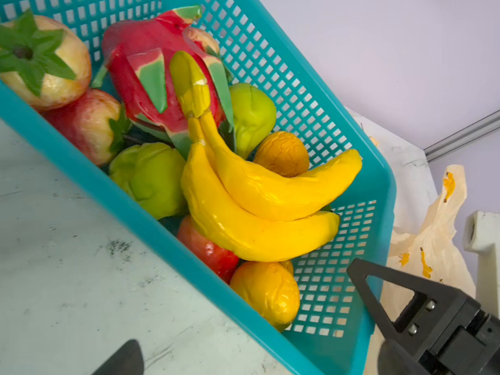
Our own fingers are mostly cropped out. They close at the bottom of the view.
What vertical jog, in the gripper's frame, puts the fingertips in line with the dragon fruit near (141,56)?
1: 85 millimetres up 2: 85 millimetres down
1
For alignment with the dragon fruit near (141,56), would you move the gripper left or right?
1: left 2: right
1
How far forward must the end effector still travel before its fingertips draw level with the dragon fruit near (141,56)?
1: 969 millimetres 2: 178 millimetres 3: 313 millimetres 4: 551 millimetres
2
